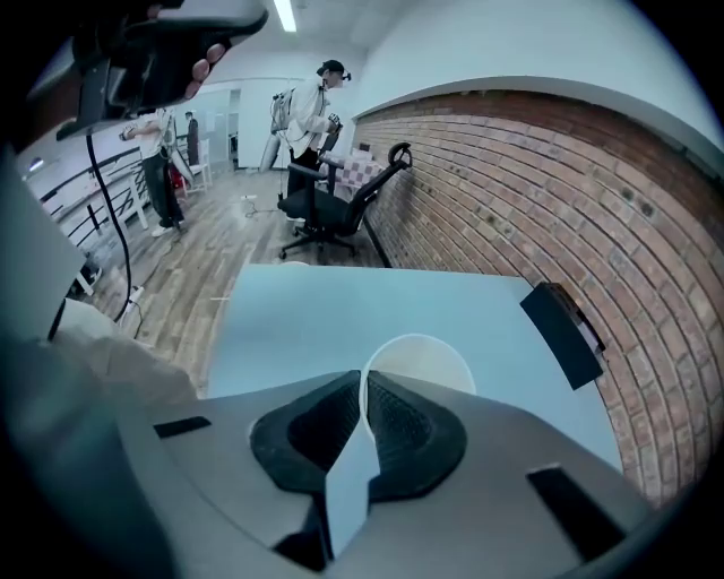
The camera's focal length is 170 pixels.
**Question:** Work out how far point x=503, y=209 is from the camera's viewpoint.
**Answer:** Approximately 0.536 meters.

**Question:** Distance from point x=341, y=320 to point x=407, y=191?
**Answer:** Approximately 1.307 meters.

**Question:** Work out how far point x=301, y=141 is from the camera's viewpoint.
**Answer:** Approximately 1.195 meters.

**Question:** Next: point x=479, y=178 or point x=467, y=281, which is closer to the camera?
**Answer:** Point x=467, y=281.

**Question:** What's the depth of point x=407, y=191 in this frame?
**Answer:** Approximately 1.204 meters.

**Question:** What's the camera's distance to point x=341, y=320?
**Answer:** Approximately 0.242 meters.

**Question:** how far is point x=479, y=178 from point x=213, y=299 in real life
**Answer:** Approximately 1.707 meters.

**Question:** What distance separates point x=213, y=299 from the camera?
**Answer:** Approximately 0.941 meters.

